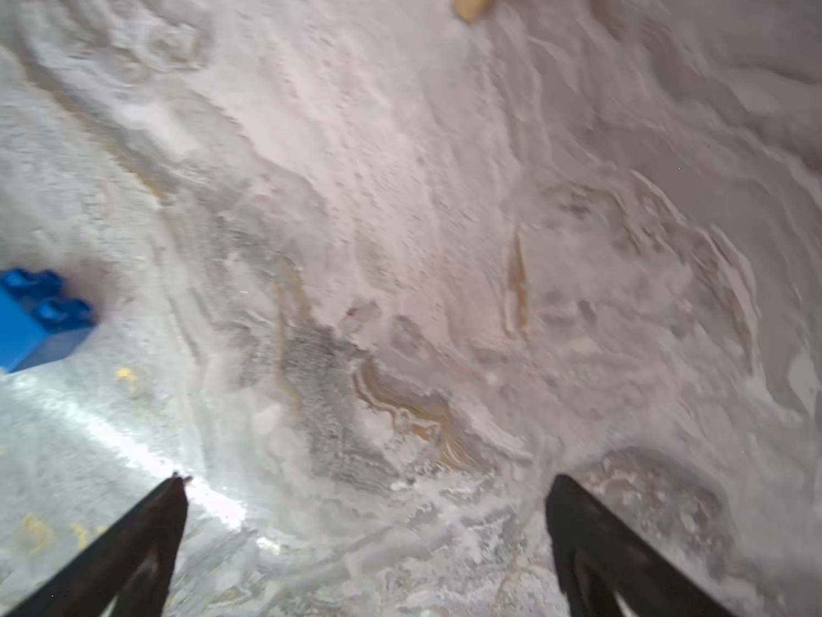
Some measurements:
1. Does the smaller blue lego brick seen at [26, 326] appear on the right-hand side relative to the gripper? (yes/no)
no
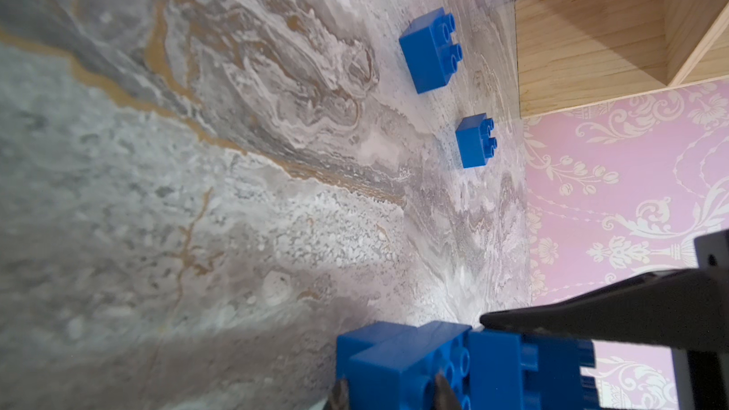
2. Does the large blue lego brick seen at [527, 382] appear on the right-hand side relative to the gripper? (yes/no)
yes
